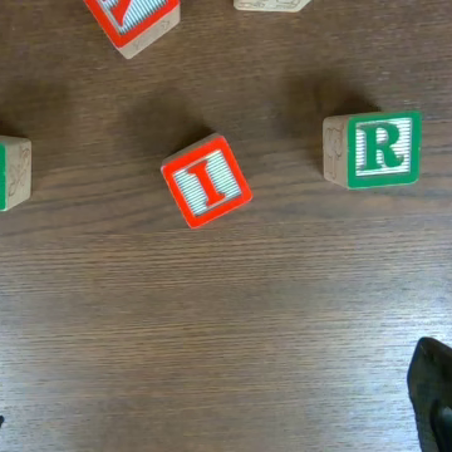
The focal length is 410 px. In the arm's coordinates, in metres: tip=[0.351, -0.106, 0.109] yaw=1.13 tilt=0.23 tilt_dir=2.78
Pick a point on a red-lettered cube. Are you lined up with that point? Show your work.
Red-lettered cube: pixel (201, 171)
Spot straight below the gripper: (186, 239)
Offset right in the picture ≈ 0.006 m
Offset up in the picture ≈ 0.038 m
Picture right, in the arm's axes = (cos(yaw), sin(yaw)) = (cos(1.13), sin(1.13)) = (0.427, 0.904)
Picture up, in the arm's axes = (-sin(yaw), cos(yaw)) = (-0.904, 0.427)
Move = offset right * picture right + offset up * picture up = 0.006 * (0.427, 0.904) + 0.038 * (-0.904, 0.427) = (-0.032, 0.022) m
New position = tip + move = (0.351, -0.106) + (-0.032, 0.022) = (0.319, -0.084) m
Length of the move = sqrt((-0.032)^2 + 0.022^2) = 0.039 m
Lined up (within 0.02 m)? 0.039 >= 0.02, so no
